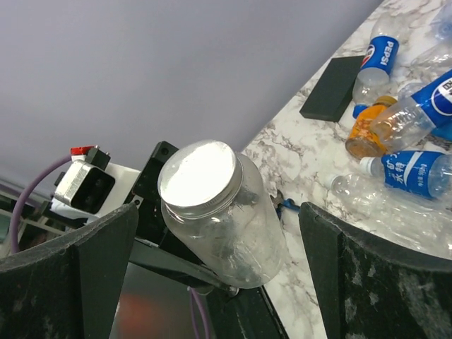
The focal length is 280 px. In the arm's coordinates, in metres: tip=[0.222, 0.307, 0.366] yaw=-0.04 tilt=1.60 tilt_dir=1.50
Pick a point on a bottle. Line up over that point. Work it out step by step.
Bottle: pixel (410, 119)
Where the gripper would land: (409, 328)
Error right in the picture ≈ 0.124 m
Error up in the picture ≈ 0.223 m
Picture right, in the arm's axes = (cos(yaw), sin(yaw)) = (cos(-0.04), sin(-0.04)) = (0.999, -0.040)
Picture up, in the arm's axes = (-sin(yaw), cos(yaw)) = (0.040, 0.999)
Move = error right · picture right + error up · picture up = 0.124 · (0.999, -0.040) + 0.223 · (0.040, 0.999) = (0.133, 0.218) m
New position = tip + move = (0.222, 0.307) + (0.133, 0.218) = (0.355, 0.525) m
Distance to move = √(0.133² + 0.218²) = 0.255 m
Lined up to begin with (within 0.02 m)? 0.255 ≥ 0.02, so no
